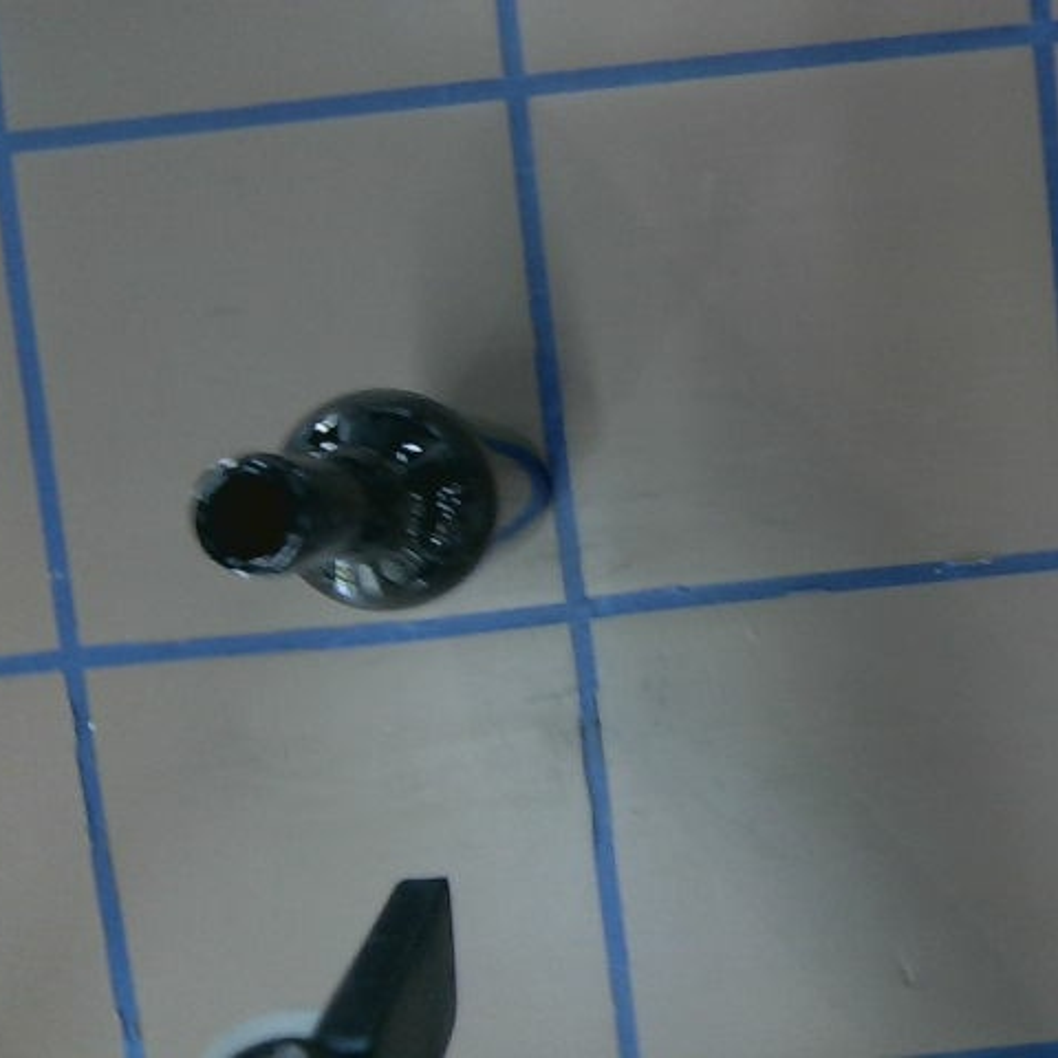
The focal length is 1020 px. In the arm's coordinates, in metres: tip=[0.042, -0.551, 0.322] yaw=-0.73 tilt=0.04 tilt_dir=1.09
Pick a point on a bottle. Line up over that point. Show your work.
Bottle: pixel (375, 497)
Going straight down, the gripper lands at: (713, 611)
Gap right in the image ≈ -0.098 m
Gap up in the image ≈ 0.060 m
Image right, in the arm's axes = (cos(yaw), sin(yaw)) = (cos(-0.73), sin(-0.73)) = (0.745, -0.667)
Image up, in the arm's axes = (-sin(yaw), cos(yaw)) = (0.667, 0.745)
Move = gap right × image right + gap up × image up = -0.098 × (0.745, -0.667) + 0.060 × (0.667, 0.745) = (-0.033, 0.110) m
Target = tip + move = (0.042, -0.551) + (-0.033, 0.110) = (0.009, -0.441) m
Length of the move = √((-0.033)² + 0.110²) = 0.115 m
Lined up before the move (within 0.02 m)? 0.115 ≥ 0.02, so no
